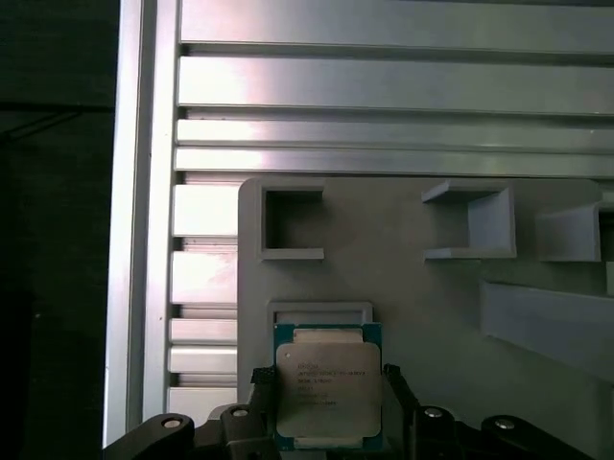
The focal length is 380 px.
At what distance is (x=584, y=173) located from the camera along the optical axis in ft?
0.764

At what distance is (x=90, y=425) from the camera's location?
3.351 feet

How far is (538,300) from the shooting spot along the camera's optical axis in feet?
0.562

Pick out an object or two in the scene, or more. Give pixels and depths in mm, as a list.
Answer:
- cpu (326, 388): 151 mm

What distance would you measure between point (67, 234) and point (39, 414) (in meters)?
0.494

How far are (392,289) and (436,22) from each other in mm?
169

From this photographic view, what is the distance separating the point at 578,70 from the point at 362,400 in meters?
0.240

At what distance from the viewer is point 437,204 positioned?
223mm

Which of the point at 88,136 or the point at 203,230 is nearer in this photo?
the point at 203,230

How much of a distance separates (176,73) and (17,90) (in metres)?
1.190

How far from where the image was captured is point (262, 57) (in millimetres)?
235

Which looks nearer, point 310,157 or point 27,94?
point 310,157

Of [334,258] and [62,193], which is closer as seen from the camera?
[334,258]

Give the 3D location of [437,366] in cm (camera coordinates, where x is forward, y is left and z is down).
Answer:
(21.8, -7.6, 7.6)

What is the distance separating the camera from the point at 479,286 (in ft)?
0.725

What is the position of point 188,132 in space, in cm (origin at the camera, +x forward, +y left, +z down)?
(23.1, 7.1, -6.2)

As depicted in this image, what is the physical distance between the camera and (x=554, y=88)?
0.772ft

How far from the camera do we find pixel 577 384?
0.220 meters
